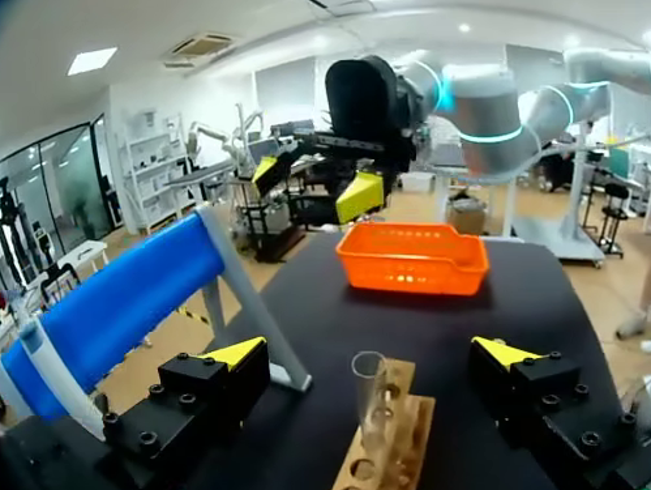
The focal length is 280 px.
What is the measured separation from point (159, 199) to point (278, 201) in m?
2.53

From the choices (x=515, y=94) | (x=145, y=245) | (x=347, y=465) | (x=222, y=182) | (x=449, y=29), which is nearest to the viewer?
(x=347, y=465)

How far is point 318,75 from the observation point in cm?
485.4

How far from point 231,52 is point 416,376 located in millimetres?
4973

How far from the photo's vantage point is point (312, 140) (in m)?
0.28

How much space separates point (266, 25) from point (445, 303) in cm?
408.3

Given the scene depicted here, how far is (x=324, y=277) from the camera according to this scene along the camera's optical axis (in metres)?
0.63

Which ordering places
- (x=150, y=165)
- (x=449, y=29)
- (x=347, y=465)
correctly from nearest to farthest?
(x=347, y=465) < (x=449, y=29) < (x=150, y=165)

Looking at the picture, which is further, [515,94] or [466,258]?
[466,258]

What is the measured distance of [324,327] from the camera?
0.48 m

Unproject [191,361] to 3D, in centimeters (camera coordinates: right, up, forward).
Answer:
(-4.4, -3.7, 7.6)

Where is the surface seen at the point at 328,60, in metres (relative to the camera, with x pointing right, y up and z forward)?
(-0.078, 3.691, 4.702)

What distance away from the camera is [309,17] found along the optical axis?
282.8cm

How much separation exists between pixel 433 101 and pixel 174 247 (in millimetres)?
360

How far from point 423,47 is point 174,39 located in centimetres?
406.3

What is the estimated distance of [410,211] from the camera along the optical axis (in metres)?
3.01

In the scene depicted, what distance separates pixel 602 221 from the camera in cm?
201.3

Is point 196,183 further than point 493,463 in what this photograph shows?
Yes

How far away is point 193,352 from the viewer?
1.47 meters

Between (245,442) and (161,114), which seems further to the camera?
(161,114)

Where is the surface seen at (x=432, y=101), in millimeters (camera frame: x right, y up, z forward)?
(136, 192, 313)

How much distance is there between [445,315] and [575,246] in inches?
84.66

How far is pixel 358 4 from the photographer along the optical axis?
247.4cm
